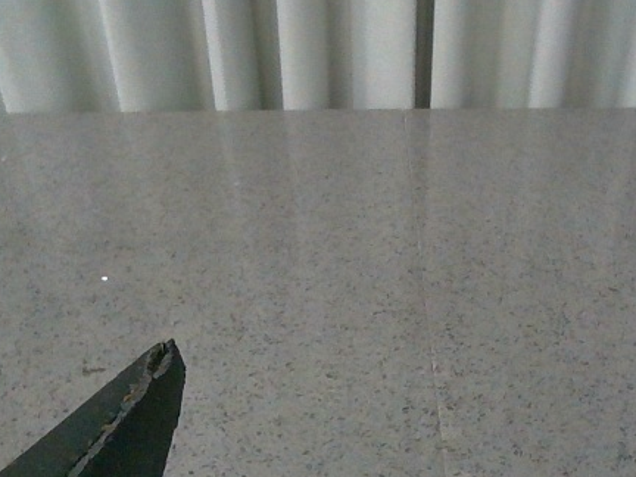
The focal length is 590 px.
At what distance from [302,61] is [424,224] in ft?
1.035

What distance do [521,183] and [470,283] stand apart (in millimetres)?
167

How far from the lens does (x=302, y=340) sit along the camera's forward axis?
34.7cm

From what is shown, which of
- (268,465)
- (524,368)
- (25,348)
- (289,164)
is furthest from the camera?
(289,164)

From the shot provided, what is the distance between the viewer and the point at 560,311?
35.6 cm

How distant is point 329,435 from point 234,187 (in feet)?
0.931

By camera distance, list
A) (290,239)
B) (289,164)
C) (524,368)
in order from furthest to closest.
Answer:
1. (289,164)
2. (290,239)
3. (524,368)

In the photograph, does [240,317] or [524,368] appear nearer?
[524,368]

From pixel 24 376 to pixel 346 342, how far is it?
7.08 inches

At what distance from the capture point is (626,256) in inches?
15.95

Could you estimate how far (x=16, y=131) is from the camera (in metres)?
0.666

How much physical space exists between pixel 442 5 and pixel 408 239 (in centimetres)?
33.5

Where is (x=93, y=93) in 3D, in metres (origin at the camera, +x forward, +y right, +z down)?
(0.749, -0.282, -0.183)

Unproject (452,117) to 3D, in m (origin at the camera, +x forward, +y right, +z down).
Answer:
(0.659, 0.154, -0.139)

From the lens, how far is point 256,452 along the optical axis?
0.925 feet

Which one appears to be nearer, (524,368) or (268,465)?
(268,465)

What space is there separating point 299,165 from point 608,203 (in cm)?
27.5

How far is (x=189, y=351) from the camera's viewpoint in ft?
1.130

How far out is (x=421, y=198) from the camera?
492mm

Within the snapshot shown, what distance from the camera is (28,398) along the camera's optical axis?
1.046ft

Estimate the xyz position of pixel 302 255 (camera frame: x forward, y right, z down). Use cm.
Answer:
(42.6, -1.1, 1.2)

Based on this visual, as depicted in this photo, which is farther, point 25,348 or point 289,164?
point 289,164

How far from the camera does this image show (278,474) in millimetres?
271
